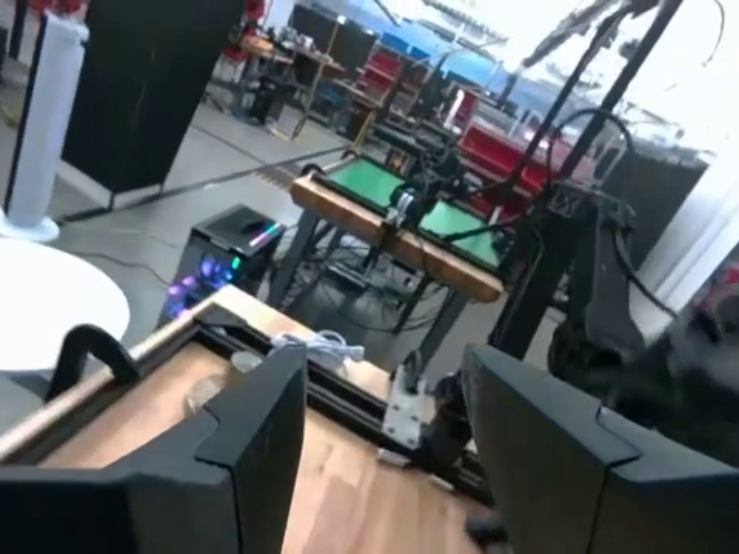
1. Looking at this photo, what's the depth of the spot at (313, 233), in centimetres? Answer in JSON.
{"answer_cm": 179.4}
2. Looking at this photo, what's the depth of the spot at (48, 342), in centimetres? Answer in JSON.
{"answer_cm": 82.1}
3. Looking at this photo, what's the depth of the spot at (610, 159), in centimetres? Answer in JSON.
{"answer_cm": 465.2}
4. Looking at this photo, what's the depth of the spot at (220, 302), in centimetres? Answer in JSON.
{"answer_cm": 77.2}
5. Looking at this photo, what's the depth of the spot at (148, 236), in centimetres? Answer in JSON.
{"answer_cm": 280.9}
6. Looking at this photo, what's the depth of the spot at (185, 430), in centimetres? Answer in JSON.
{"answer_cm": 6.5}
